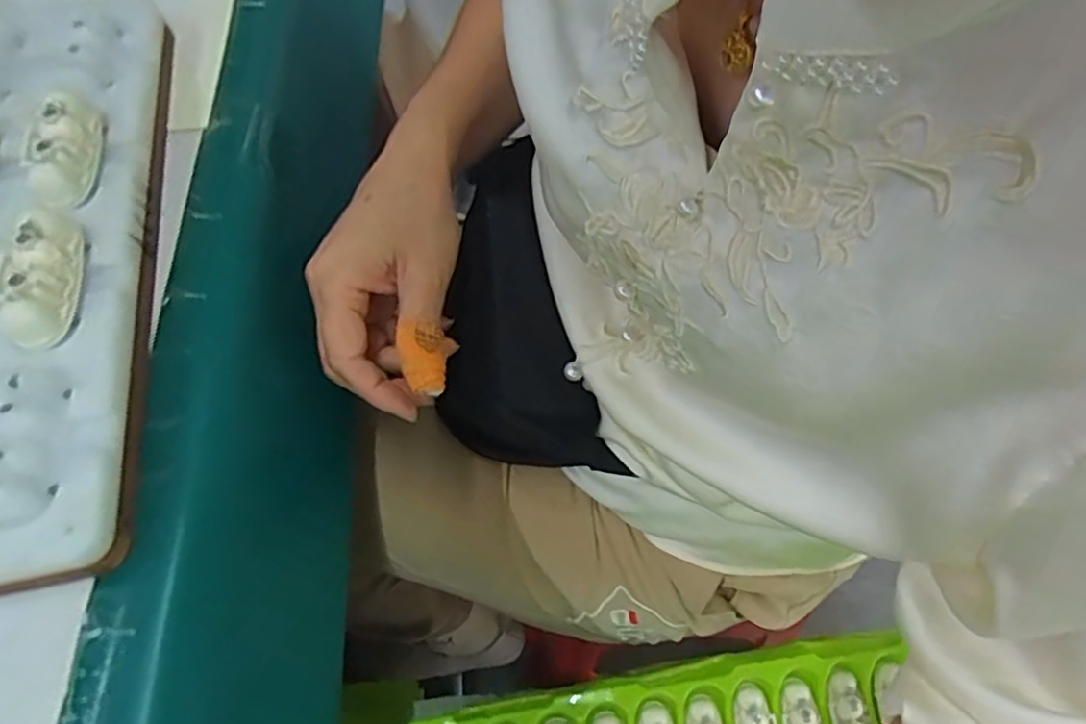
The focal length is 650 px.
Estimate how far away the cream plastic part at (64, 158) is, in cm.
28.6
